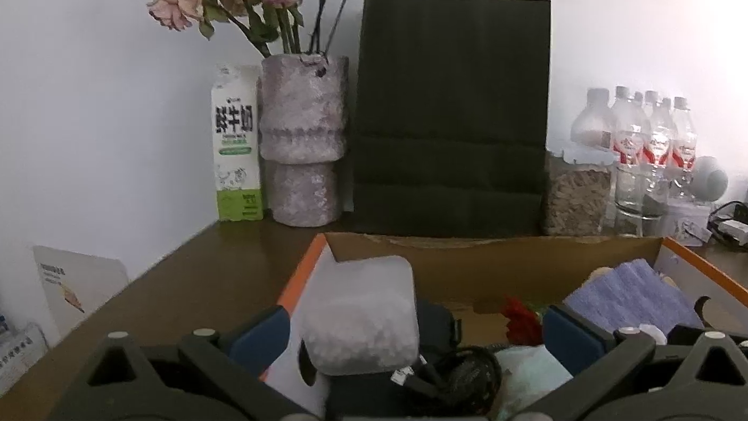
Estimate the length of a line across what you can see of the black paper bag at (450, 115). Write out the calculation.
Real size ≈ 25.2 cm
Edge pixels: (356, 112), (546, 119)
Size in the image = sqrt((546 - 356)^2 + (119 - 112)^2) = 190 px
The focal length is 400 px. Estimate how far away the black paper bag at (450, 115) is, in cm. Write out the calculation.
Distance from the camera = focal length * real size / size in the image = 400 * 25.2 / 190 = 53.1 cm
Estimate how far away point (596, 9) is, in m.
0.557
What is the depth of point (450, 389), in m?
0.195
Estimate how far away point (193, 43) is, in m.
0.592
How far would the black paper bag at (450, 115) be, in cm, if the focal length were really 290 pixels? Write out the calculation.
Distance from the camera = focal length * real size / size in the image = 290 * 25.2 / 190 = 38.5 cm
